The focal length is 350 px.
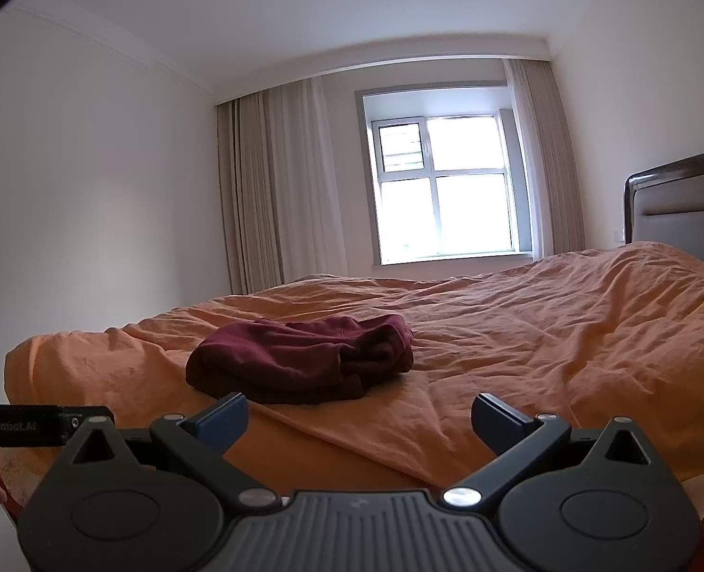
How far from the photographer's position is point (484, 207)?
3404 mm

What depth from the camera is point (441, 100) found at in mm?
3058

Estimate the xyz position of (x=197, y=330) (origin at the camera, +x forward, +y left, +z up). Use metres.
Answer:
(0.680, 0.327, -0.090)

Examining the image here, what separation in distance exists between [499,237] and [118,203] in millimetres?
3406

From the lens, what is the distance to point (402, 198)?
3595mm

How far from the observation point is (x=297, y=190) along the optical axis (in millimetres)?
3025

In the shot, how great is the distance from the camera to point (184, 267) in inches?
99.21

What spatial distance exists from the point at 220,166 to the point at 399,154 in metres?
1.890

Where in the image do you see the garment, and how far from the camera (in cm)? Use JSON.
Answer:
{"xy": [299, 362], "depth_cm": 35.9}

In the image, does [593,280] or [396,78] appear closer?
[593,280]

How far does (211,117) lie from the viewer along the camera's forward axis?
2.915 m

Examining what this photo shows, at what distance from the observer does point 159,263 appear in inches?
88.26

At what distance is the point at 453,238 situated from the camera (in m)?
3.484

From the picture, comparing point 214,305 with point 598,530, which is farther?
point 214,305

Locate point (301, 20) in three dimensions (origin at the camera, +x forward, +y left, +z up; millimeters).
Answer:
(2123, 409, 2090)

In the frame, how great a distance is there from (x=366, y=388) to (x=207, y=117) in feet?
10.951

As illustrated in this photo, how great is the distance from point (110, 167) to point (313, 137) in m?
1.781

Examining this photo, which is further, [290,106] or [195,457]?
[290,106]
